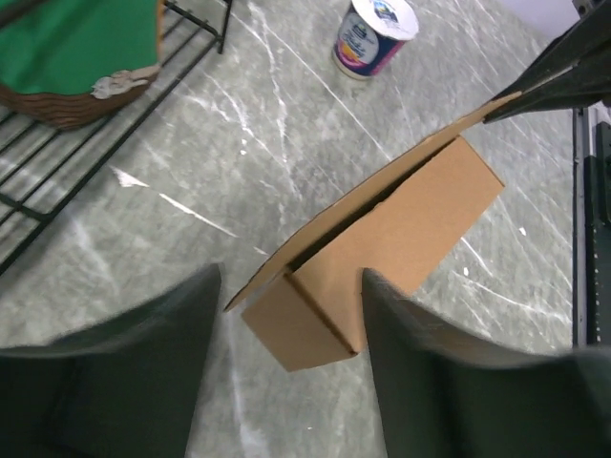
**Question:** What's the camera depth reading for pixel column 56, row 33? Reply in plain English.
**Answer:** It's roughly 184 mm from the lens.

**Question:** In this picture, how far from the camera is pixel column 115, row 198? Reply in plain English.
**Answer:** I'd say 251 mm.

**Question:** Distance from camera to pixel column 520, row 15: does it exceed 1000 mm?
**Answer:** no

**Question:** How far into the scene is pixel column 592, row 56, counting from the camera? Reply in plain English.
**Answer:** About 207 mm.

